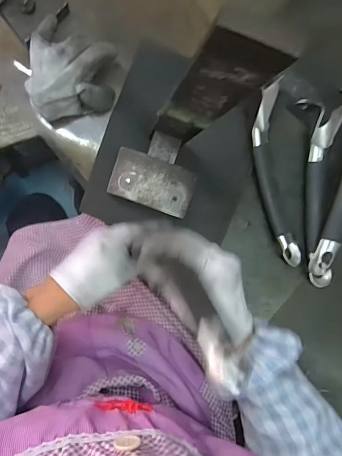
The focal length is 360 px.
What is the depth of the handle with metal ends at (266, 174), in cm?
42.4
